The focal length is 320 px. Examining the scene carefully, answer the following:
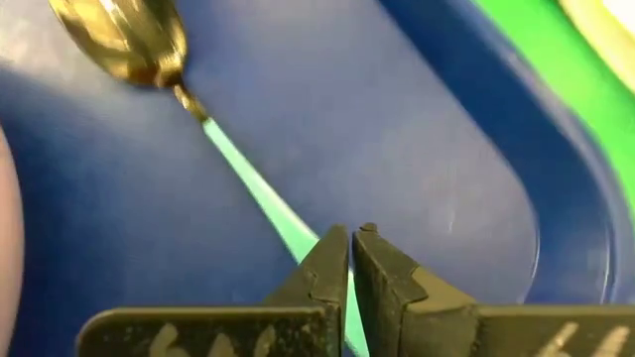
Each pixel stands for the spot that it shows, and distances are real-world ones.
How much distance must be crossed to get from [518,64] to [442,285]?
3.93 inches

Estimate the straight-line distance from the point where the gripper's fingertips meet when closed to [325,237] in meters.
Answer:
0.020

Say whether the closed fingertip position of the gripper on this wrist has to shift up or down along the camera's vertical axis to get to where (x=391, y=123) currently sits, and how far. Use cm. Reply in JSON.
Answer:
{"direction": "up", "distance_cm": 4.4}

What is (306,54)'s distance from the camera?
0.145 meters

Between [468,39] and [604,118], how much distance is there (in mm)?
78

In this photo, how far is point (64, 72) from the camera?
0.463 feet

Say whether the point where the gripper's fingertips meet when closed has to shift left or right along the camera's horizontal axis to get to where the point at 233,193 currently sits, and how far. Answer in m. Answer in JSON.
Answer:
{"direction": "left", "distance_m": 0.046}

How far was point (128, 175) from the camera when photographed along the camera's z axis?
13.2 cm

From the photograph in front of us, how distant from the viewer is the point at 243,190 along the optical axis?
13.2 cm

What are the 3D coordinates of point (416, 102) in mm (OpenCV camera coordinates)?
(42, -35, 141)

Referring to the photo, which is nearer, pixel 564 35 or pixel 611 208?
pixel 611 208

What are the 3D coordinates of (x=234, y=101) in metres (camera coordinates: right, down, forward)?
(-0.037, -0.035, 0.140)

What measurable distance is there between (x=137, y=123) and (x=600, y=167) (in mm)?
182

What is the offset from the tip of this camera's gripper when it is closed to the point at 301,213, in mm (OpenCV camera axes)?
(-18, -6, 21)

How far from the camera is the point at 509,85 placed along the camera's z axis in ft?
0.404

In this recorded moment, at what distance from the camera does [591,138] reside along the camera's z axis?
116 mm

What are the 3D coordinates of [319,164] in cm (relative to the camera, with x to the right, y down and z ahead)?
(0.0, -0.7, 13.5)

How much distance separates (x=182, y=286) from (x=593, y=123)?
7.50 inches

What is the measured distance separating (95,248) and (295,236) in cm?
7.9

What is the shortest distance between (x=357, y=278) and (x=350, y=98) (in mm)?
82

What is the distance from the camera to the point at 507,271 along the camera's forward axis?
0.419ft

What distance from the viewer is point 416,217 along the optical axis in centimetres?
13.1

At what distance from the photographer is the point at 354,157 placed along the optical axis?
136mm
